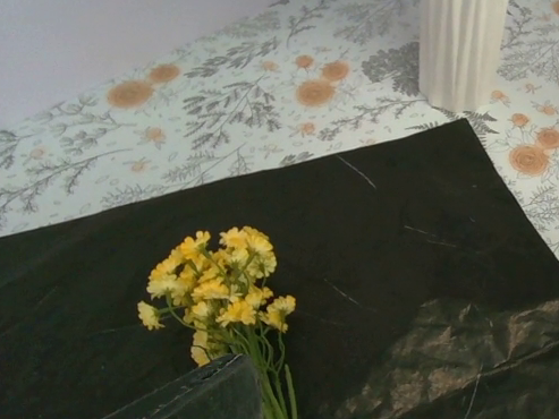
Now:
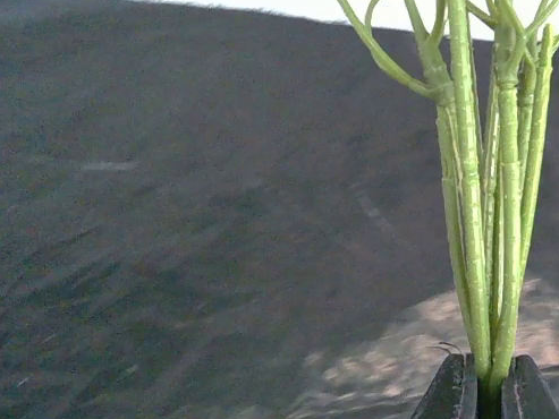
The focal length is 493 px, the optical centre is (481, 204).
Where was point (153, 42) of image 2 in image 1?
[159, 227]
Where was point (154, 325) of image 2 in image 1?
hidden
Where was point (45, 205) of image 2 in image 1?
[118, 361]
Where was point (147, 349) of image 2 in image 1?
out of view
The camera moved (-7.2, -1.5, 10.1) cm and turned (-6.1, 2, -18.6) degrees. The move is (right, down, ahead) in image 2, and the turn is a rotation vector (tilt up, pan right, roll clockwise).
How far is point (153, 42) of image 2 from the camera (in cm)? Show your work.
Match in image 1: (159, 227)
Lens distortion: small
Without the rotation = (159, 227) rotated by (6.1, -2, 18.6) degrees = (149, 65)
Shift in y = 65 − 42 = 23 px
Pixels from centre = 65 − 204 = -139 px
Depth = (focal length × move down − pixels from centre × move ahead) / shift = (493 × (-1.5) − (-139) × 10.1) / 23 = (-739.5 − (-1403.9)) / 23 = 664.4 / 23 = 28.9 cm
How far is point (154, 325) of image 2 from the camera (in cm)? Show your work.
Match in image 1: hidden, so can't triangulate
Depth ≈ 22.6 cm
